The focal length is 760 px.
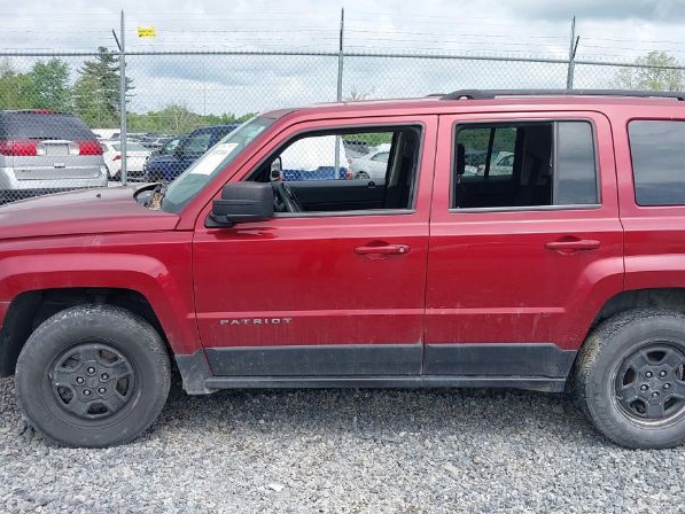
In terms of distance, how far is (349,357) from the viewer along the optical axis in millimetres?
3983

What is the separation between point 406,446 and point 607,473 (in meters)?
1.05

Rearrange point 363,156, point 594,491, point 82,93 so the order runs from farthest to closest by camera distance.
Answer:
point 82,93
point 363,156
point 594,491

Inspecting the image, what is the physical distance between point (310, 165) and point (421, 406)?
4592 mm

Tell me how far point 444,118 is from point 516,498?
1941 mm

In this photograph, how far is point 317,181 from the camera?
542 centimetres

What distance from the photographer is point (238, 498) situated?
11.6ft

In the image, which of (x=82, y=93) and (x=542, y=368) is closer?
(x=542, y=368)

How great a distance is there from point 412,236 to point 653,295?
1388mm

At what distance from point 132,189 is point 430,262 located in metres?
2.27

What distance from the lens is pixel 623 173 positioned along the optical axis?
3.91m

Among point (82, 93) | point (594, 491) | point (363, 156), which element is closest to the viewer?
point (594, 491)

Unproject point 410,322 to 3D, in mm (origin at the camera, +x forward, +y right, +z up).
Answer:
(3921, 353, -344)

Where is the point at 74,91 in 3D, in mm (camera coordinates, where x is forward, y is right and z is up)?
(11140, -3901, 2410)

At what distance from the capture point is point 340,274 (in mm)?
3858

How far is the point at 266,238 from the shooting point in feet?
12.6

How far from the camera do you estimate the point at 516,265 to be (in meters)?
3.85

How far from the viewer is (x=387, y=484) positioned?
3683 millimetres

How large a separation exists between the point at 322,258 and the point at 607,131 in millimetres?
1641

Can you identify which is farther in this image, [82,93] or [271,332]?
[82,93]

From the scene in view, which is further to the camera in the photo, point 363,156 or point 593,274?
point 363,156

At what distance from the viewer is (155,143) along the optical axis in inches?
507

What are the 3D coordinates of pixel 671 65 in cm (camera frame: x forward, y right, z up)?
(910, 400, 232)
